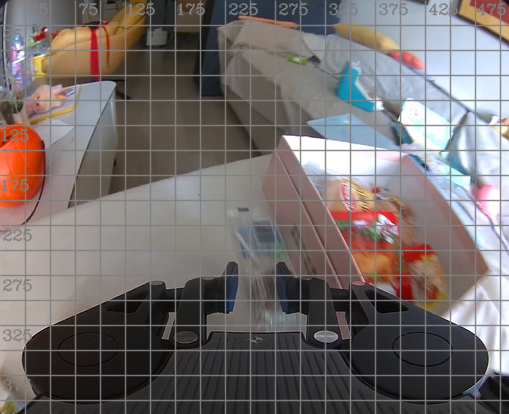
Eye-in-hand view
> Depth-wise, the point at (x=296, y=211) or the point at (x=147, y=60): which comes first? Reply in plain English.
The point at (x=296, y=211) and the point at (x=147, y=60) differ in depth, and the closer of them is the point at (x=296, y=211).
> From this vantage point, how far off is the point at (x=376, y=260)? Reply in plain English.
Relative to the camera, the point at (x=376, y=260) sits at a depth of 17.7 centimeters.
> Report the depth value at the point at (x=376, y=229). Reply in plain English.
The point at (x=376, y=229) appears at a camera distance of 20.0 centimeters.
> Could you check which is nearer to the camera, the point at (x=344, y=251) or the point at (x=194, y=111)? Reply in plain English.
Of the point at (x=344, y=251) and the point at (x=194, y=111), the shallower in depth is the point at (x=344, y=251).
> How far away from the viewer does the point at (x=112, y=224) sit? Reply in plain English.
The camera sees the point at (x=112, y=224) at a depth of 18.2 centimeters.
